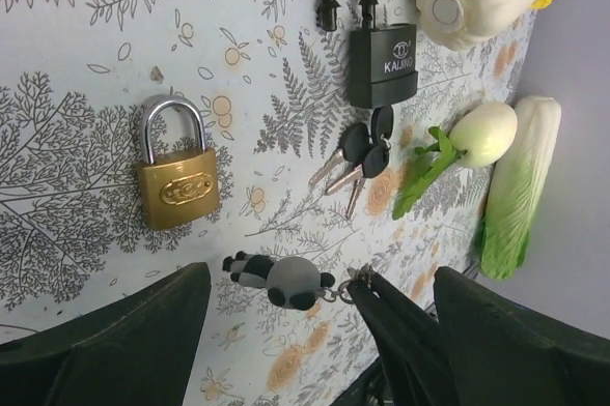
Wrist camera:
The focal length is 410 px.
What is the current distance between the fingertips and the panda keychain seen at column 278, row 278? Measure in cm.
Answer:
approx. 4.0 centimetres
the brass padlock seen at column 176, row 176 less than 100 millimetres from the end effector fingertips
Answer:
yes
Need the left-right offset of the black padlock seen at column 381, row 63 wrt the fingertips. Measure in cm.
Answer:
3.7 centimetres right
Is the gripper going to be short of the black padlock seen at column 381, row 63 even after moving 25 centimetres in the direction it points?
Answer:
no
